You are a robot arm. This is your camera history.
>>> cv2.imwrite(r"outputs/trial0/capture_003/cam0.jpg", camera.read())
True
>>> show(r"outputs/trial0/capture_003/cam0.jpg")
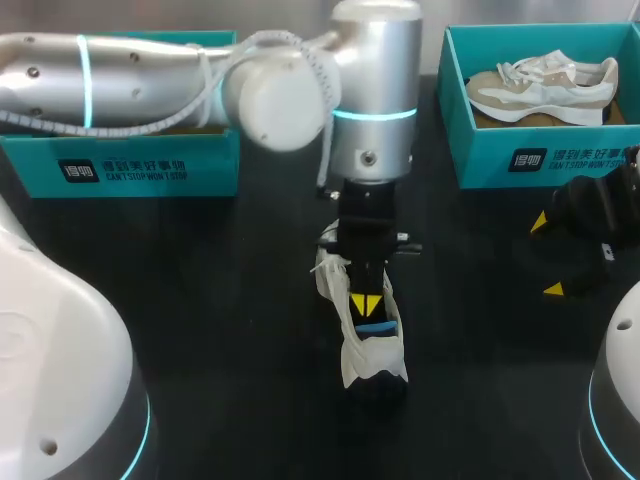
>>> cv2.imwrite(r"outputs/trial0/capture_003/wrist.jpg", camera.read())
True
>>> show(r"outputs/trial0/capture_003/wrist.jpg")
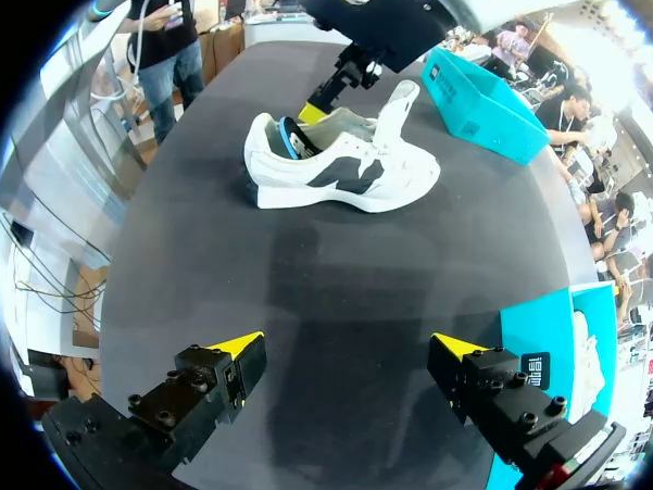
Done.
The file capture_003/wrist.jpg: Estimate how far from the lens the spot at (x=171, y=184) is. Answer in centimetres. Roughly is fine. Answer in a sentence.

The spot at (x=171, y=184) sits about 32 cm away.

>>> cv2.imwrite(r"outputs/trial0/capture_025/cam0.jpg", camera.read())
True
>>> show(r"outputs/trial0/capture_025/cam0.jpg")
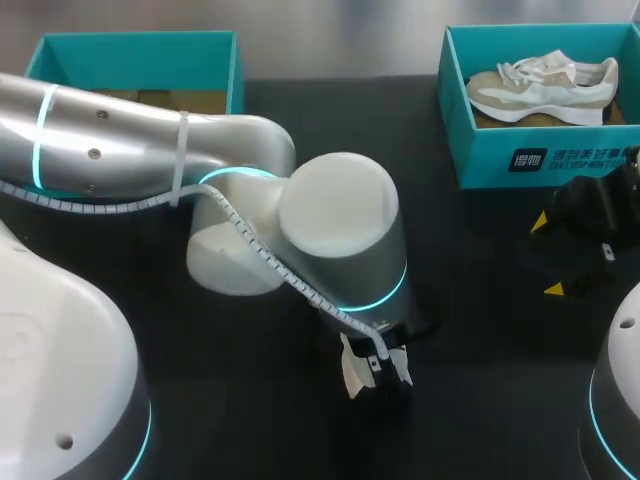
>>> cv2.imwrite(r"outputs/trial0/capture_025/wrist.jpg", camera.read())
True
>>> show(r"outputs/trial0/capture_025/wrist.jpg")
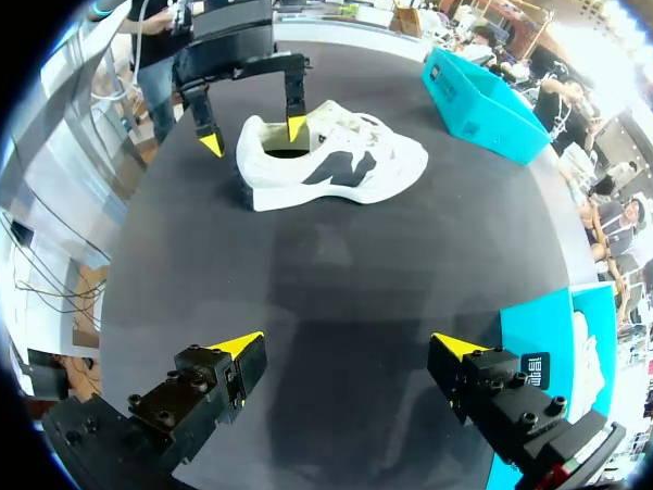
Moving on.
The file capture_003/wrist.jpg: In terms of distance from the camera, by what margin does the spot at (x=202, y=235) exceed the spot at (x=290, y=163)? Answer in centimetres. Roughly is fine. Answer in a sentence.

That's about 4 cm.

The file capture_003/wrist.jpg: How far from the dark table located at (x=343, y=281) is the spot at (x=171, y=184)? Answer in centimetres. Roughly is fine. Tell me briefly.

Around 33 cm, point to point.

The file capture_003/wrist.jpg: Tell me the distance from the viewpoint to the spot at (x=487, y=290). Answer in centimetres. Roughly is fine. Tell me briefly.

Approximately 29 cm.

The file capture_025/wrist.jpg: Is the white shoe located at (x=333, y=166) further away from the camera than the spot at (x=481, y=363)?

Yes

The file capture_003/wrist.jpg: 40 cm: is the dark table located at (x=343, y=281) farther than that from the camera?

No

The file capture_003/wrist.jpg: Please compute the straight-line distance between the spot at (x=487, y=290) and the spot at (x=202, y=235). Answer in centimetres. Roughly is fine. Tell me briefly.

roughly 44 cm

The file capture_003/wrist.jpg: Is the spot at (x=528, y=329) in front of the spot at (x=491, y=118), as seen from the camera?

Yes

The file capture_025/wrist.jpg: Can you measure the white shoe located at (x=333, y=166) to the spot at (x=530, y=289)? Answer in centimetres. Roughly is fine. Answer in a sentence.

They're about 42 cm apart.

